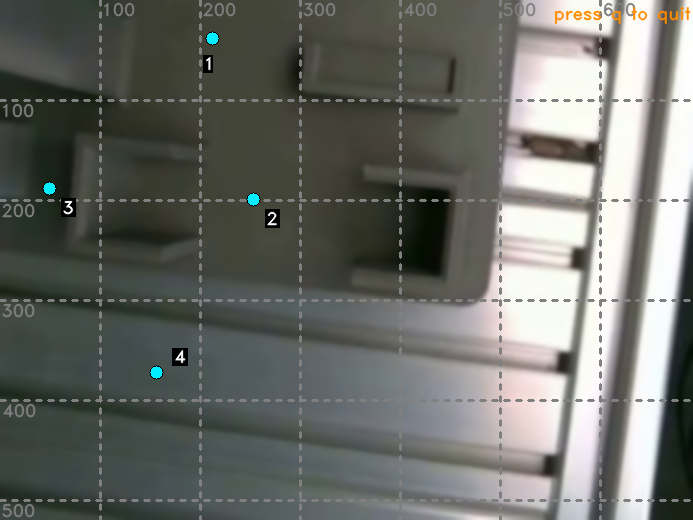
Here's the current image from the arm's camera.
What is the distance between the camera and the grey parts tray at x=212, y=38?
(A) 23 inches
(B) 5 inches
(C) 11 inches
(C)
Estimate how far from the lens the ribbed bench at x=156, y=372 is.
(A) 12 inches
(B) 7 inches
(A)
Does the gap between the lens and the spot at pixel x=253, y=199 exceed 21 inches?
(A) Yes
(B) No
(B)
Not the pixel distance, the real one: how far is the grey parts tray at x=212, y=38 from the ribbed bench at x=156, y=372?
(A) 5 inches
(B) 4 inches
(A)
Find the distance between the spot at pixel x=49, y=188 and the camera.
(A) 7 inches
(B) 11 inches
(B)
